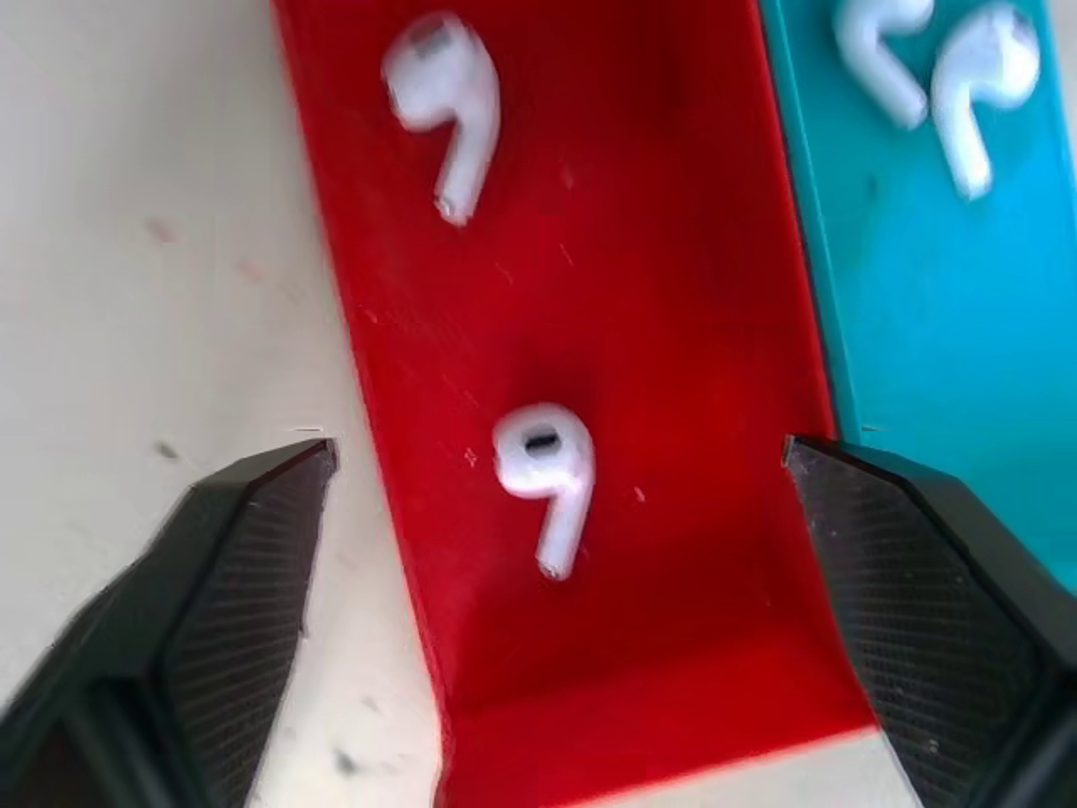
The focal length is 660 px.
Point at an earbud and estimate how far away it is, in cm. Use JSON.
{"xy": [440, 71], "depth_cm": 11.9}
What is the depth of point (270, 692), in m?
0.08
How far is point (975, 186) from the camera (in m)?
0.14
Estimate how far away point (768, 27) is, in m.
0.11
